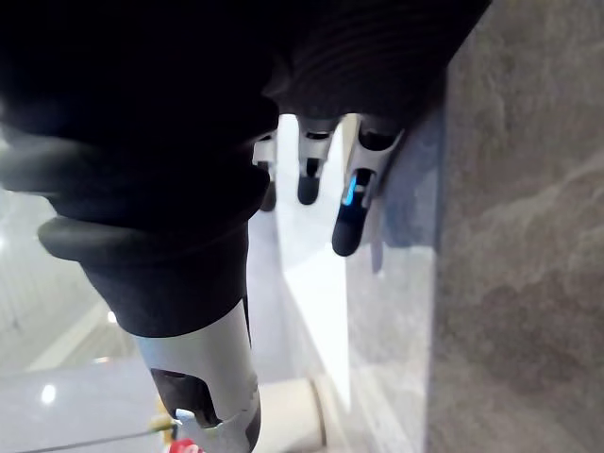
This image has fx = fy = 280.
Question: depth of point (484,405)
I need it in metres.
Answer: 0.121 metres from the camera.

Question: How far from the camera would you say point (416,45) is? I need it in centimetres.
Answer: That's 6.1 centimetres.

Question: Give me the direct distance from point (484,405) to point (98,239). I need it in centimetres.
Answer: 15.2 centimetres or so.

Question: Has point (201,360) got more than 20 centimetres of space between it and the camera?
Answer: Nope.

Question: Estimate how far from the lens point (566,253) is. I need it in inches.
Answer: Close to 3.9 inches.

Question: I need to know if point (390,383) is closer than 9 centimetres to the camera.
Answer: Nope.

